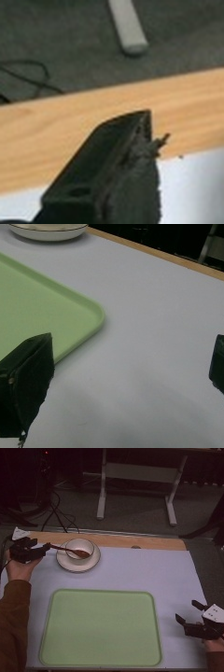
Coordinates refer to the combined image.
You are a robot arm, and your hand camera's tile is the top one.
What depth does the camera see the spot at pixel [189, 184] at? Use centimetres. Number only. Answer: 27.5
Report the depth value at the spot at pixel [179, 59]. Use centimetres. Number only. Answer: 135.9
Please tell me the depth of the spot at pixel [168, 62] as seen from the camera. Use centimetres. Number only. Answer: 135.2
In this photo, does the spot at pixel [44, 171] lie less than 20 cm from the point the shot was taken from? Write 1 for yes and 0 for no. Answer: 0
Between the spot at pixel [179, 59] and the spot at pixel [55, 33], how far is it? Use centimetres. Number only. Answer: 36.9
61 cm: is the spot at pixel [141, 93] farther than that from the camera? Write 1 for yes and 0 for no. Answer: 0
